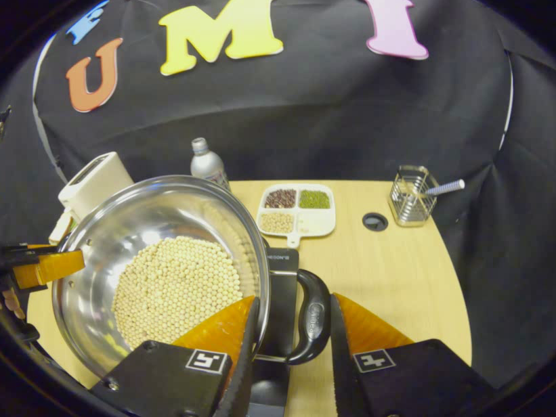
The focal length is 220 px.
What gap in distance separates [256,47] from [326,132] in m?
0.34

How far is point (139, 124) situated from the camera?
0.58 meters

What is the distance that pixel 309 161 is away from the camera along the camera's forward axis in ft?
2.14

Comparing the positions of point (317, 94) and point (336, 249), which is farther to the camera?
point (317, 94)

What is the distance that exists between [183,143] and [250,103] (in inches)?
10.69

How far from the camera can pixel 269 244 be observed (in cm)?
40.7

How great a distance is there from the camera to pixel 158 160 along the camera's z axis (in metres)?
0.70

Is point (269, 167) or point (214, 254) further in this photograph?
point (269, 167)

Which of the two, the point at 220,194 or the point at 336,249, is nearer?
the point at 220,194

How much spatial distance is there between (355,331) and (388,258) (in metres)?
0.31

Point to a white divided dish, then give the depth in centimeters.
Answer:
(297, 212), 45.5 centimeters

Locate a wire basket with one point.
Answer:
(410, 194)

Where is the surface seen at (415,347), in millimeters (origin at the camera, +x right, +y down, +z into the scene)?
(55, 64, 58)

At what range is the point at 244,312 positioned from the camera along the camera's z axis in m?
0.12

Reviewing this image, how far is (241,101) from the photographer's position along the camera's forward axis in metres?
0.53

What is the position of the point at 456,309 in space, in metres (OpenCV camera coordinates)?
(0.299, 0.194, 0.237)

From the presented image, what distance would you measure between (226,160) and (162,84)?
0.36 metres

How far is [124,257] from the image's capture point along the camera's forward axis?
0.757 feet

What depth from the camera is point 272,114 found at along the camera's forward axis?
0.55 m
